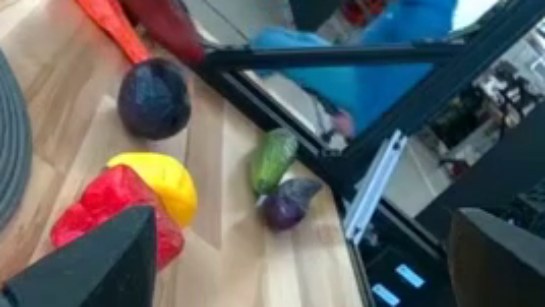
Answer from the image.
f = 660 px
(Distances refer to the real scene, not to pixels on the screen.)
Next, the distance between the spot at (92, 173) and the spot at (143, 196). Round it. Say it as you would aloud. ten centimetres
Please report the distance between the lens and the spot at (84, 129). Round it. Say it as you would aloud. forty-eight centimetres
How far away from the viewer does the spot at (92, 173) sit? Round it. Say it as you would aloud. forty-four centimetres
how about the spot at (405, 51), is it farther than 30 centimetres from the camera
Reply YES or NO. YES
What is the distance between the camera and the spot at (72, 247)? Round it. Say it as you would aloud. nine centimetres
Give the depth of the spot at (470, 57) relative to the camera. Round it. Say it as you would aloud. seventy-six centimetres
